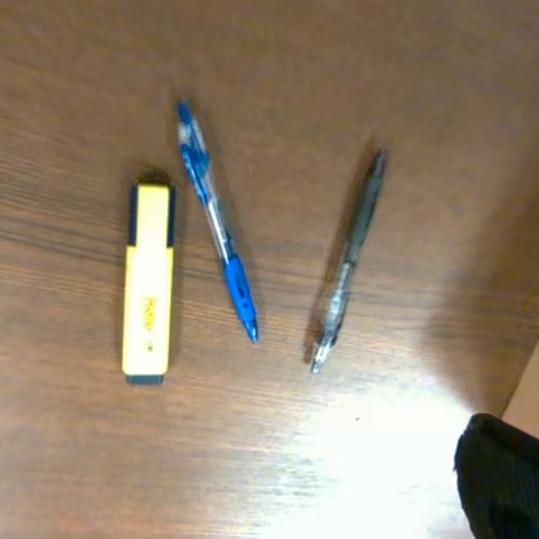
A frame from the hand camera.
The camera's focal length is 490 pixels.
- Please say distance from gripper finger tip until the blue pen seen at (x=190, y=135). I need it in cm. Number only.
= 19.7
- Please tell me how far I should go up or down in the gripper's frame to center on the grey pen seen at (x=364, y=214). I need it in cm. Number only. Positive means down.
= 2.8
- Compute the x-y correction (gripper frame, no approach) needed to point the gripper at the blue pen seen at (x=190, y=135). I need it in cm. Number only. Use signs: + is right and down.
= (-2.1, -2.2)
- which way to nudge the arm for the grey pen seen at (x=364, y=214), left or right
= right
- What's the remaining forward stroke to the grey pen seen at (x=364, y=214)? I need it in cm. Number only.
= 21.0
